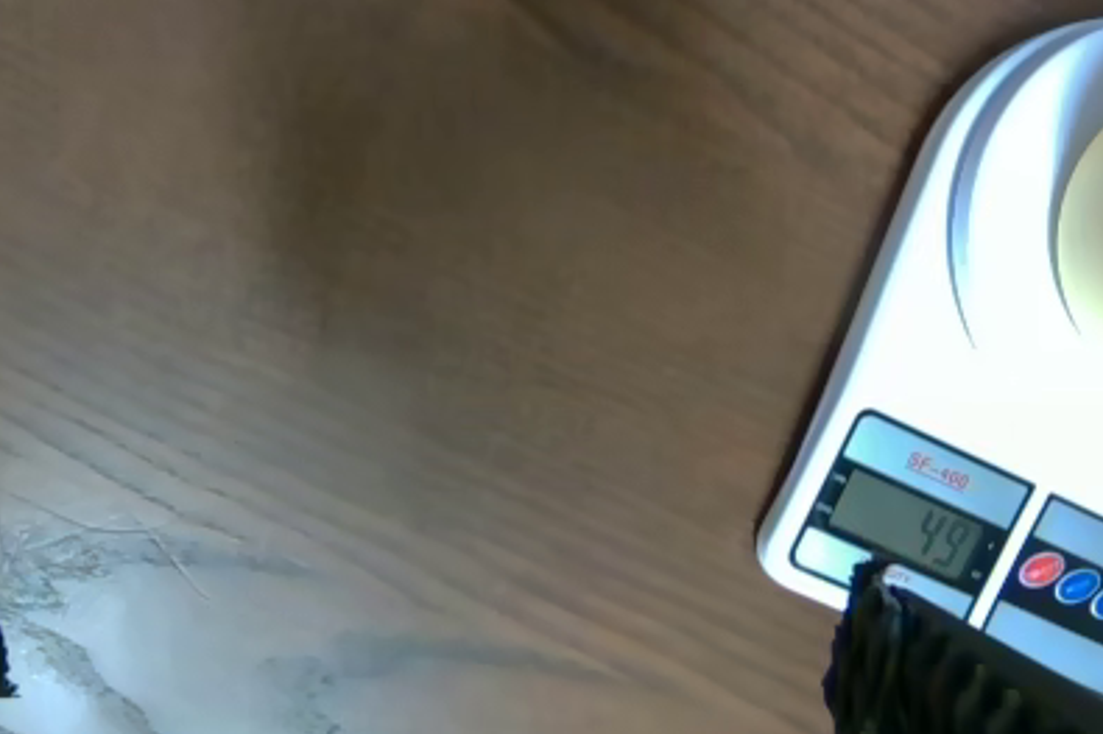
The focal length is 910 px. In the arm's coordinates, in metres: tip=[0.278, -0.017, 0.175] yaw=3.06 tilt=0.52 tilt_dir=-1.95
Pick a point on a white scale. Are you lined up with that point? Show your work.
White scale: pixel (1009, 461)
Spot straight below the gripper: (316, 454)
Offset right in the image ≈ 0.218 m
Offset up in the image ≈ -0.001 m
Image right, in the arm's axes = (cos(yaw), sin(yaw)) = (cos(3.06), sin(3.06)) = (-0.997, 0.082)
Image up, in the arm's axes = (-sin(yaw), cos(yaw)) = (-0.082, -0.997)
Move = offset right × image right + offset up × image up = 0.218 × (-0.997, 0.082) + (-0.001) × (-0.082, -0.997) = (-0.217, 0.019) m
Target = tip + move = (0.278, -0.017) + (-0.217, 0.019) = (0.061, 0.002) m
Length of the move = √((-0.217)² + 0.019²) = 0.218 m
Lined up (within 0.02 m)? 0.218 ≥ 0.02, so no
